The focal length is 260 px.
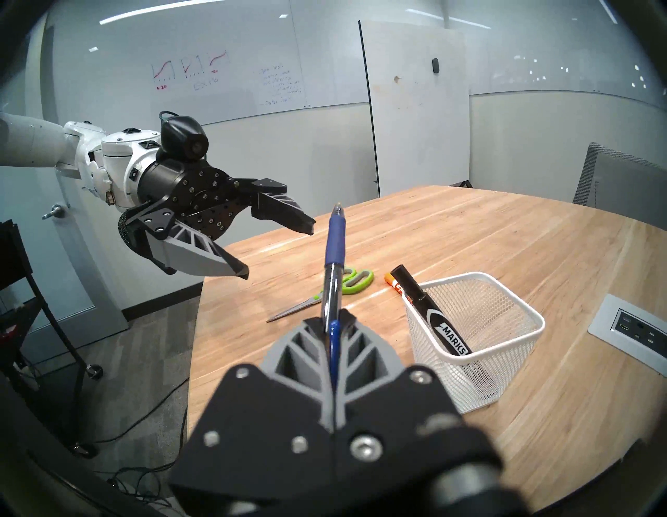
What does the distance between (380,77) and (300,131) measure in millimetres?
767

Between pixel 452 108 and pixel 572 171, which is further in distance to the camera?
pixel 452 108

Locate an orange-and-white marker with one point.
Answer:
(389, 279)

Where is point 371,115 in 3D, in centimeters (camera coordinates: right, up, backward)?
(33.3, 108.2, -194.9)

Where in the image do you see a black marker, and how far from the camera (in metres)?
(433, 318), 0.227 metres

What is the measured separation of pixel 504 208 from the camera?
27.41 inches

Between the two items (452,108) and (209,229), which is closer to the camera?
(209,229)

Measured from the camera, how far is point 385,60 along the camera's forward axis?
1.825 m

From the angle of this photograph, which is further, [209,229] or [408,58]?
[408,58]

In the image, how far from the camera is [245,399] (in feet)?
0.214

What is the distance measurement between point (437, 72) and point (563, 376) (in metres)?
2.609

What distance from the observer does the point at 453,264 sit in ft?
1.544

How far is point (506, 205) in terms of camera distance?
0.715 meters

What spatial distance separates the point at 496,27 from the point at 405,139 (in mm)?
1441

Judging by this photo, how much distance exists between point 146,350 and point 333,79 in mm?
2401

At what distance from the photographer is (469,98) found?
7.767 feet

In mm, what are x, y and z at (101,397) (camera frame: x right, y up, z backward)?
(-1276, -822, -1114)

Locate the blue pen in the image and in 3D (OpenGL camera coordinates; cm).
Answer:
(333, 260), at (0.2, -0.5, -13.4)

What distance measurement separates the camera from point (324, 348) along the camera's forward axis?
0.088m

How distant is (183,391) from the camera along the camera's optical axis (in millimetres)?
1159

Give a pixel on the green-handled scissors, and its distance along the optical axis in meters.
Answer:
(354,281), 0.462 meters
